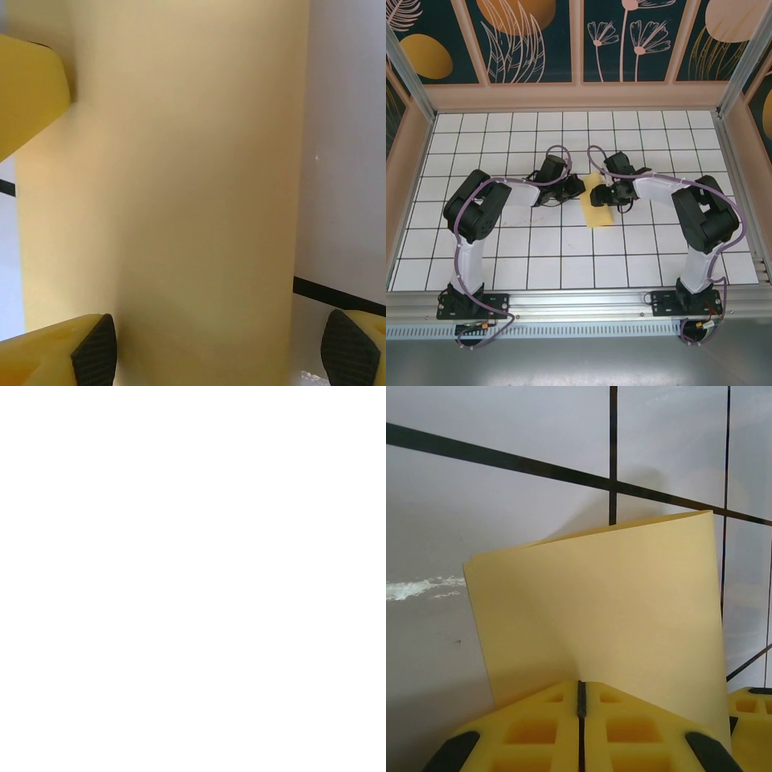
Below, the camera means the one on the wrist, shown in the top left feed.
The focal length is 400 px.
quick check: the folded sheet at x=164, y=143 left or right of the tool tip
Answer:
left
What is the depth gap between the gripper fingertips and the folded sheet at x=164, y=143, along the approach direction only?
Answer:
1.8 cm
